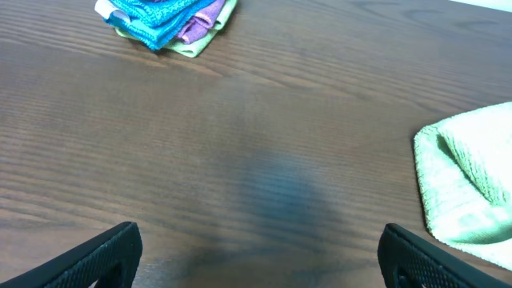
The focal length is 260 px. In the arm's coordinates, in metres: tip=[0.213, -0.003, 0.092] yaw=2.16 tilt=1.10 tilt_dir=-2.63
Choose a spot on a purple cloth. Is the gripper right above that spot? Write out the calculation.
Purple cloth: pixel (194, 30)
Going straight down, the gripper lands at: (233, 282)
Error right in the image ~ -0.063 m
Error up in the image ~ 0.249 m
Image right, in the arm's axes = (cos(yaw), sin(yaw)) = (cos(2.16), sin(2.16)) = (-0.556, 0.831)
Image up, in the arm's axes = (-sin(yaw), cos(yaw)) = (-0.831, -0.556)
Move = error right * image right + error up * image up = -0.063 * (-0.556, 0.831) + 0.249 * (-0.831, -0.556) = (-0.172, -0.191) m
Goal = tip + move = (0.213, -0.003) + (-0.172, -0.191) = (0.041, -0.194) m
Length of the move = sqrt((-0.172)**2 + (-0.191)**2) = 0.257 m
Lined up (within 0.02 m)? 0.257 >= 0.02, so no
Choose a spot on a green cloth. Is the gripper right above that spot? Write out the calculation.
Green cloth: pixel (462, 145)
Going straight down, the gripper lands at: (233, 282)
Error right in the image ~ 0.219 m
Error up in the image ~ 0.126 m
Image right, in the arm's axes = (cos(yaw), sin(yaw)) = (cos(2.16), sin(2.16)) = (-0.556, 0.831)
Image up, in the arm's axes = (-sin(yaw), cos(yaw)) = (-0.831, -0.556)
Move = error right * image right + error up * image up = 0.219 * (-0.556, 0.831) + 0.126 * (-0.831, -0.556) = (-0.226, 0.112) m
Goal = tip + move = (0.213, -0.003) + (-0.226, 0.112) = (-0.013, 0.109) m
Length of the move = sqrt((-0.226)**2 + 0.112**2) = 0.252 m
Lined up (within 0.02 m)? 0.252 >= 0.02, so no
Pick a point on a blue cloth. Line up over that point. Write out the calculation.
Blue cloth: pixel (155, 36)
Going straight down, the gripper lands at: (233, 282)
Error right in the image ~ -0.096 m
Error up in the image ~ 0.212 m
Image right, in the arm's axes = (cos(yaw), sin(yaw)) = (cos(2.16), sin(2.16)) = (-0.556, 0.831)
Image up, in the arm's axes = (-sin(yaw), cos(yaw)) = (-0.831, -0.556)
Move = error right * image right + error up * image up = -0.096 * (-0.556, 0.831) + 0.212 * (-0.831, -0.556) = (-0.123, -0.198) m
Goal = tip + move = (0.213, -0.003) + (-0.123, -0.198) = (0.090, -0.201) m
Length of the move = sqrt((-0.123)**2 + (-0.198)**2) = 0.233 m
Lined up before the move (within 0.02 m)? 0.233 >= 0.02, so no
